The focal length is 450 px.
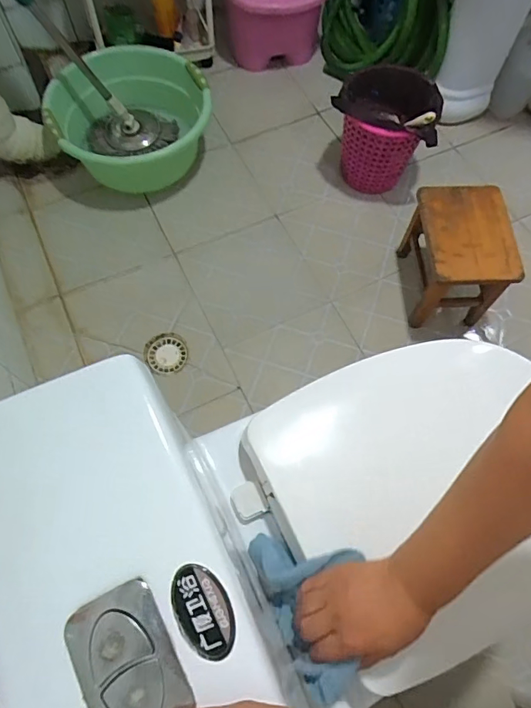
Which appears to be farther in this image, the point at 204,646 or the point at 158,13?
the point at 158,13

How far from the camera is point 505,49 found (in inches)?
49.32

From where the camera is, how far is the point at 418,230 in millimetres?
1057

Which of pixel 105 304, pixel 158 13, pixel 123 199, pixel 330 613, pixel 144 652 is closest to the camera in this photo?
pixel 144 652

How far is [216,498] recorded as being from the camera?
563mm

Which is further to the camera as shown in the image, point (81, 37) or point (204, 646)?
point (81, 37)

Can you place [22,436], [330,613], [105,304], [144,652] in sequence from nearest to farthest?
1. [144,652]
2. [22,436]
3. [330,613]
4. [105,304]

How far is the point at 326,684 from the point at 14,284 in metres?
1.054

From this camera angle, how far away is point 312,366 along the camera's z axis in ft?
3.394

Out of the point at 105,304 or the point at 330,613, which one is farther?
the point at 105,304

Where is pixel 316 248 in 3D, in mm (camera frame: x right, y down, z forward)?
(131, -270, 1160)

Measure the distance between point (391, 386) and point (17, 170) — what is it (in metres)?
1.160

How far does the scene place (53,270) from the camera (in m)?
1.105

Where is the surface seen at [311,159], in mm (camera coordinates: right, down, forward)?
(128, -547, 1278)

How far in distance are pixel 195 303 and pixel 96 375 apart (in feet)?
2.624

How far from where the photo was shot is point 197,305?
43.11 inches

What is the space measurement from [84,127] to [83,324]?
59.8cm

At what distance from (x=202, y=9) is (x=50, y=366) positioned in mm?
1110

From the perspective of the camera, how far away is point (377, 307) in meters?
1.110

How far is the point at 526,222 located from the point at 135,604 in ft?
4.417

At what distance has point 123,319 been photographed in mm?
1067

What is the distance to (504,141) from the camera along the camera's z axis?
1.350 m

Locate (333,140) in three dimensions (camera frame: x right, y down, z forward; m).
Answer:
(0.196, -0.610, 1.300)
